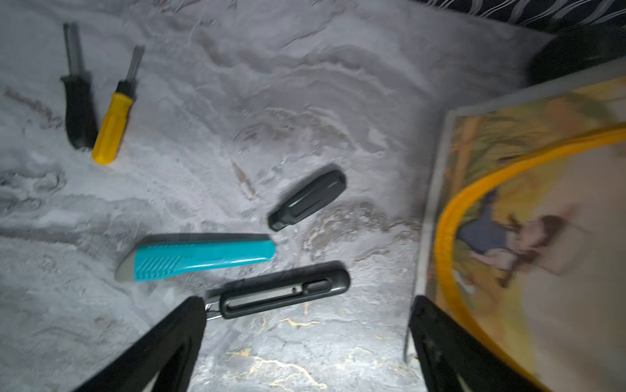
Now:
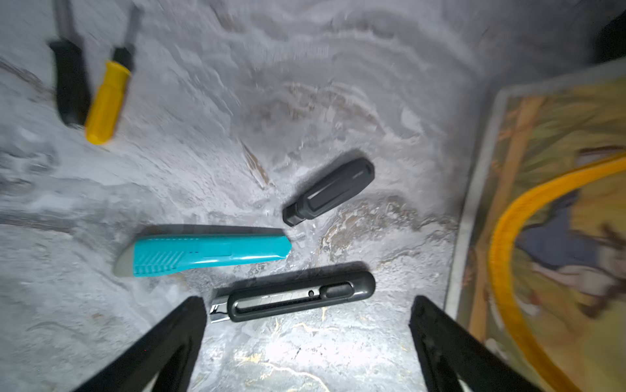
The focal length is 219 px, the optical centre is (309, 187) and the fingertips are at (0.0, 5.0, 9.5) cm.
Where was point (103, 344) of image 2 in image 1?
[104, 345]
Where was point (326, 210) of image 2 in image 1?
[305, 216]
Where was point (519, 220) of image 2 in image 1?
[456, 215]
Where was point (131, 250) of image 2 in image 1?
[132, 257]
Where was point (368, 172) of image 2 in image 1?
[341, 182]
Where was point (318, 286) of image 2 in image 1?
[300, 283]
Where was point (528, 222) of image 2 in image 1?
[465, 218]
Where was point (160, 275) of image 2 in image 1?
[158, 279]
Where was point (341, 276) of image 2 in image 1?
[321, 273]
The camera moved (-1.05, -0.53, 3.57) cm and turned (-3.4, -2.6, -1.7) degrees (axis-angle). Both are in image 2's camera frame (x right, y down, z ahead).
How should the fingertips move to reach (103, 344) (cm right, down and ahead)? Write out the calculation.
Match in image 1: (104, 345)
Lens distortion: small
With the camera's turn undone = (104, 345) rotated by (3.4, 2.6, 1.7) degrees = (125, 315)
Shift in y = 315 - 344 = -29 px
Pixels from centre = 315 - 187 = 128 px
Depth = (focal length * move down - pixels from centre * move ahead) / shift = (219 * (-0.53) - 128 * 3.57) / (-29) = (-116.07 - 456.96) / (-29) = -573.03 / (-29) = 19.8 cm
Right of the camera: about -18.6 cm
Down from the camera: about 13.3 cm
From the fingertips = (right, down, depth) - fingertips = (-18.6, 13.3, 19.8) - (0.0, 5.0, 9.5) = (-18.6, 8.3, 10.3) cm
Between the fingers? no
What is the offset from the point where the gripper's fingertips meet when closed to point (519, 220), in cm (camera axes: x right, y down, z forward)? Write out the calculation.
Match in image 1: (456, 215)
Lens distortion: small
With the camera's turn undone = (456, 215) rotated by (3.4, 2.6, 1.7) degrees = (469, 207)
Shift in x = 469 - 519 = -50 px
Pixels from centre = 469 - 309 = 160 px
Depth = (focal length * move right - pixels from centre * move ahead) / shift = (219 * (-1.05) - 160 * 3.57) / (-50) = (-229.95 - 571.2) / (-50) = -801.15 / (-50) = 16.0 cm
Right of the camera: about 15.4 cm
Down from the camera: about 2.2 cm
From the fingertips = (right, down, depth) - fingertips = (15.4, 2.2, 16.0) - (0.0, 5.0, 9.5) = (15.4, -2.8, 6.5) cm
Between the fingers? no
